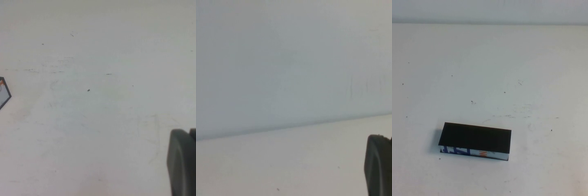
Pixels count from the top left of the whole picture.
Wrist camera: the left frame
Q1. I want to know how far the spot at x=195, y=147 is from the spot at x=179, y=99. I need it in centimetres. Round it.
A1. Approximately 24 cm

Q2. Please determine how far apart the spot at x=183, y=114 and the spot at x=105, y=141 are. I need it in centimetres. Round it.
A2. Approximately 10 cm

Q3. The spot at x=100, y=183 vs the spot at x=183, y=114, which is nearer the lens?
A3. The spot at x=100, y=183

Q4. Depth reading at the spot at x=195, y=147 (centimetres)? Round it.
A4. Approximately 10 cm

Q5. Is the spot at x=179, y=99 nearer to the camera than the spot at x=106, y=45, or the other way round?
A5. The spot at x=179, y=99

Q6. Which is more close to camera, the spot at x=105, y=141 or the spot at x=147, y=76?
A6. The spot at x=105, y=141

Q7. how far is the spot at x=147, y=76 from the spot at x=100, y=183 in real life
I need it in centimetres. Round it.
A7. Approximately 18 cm

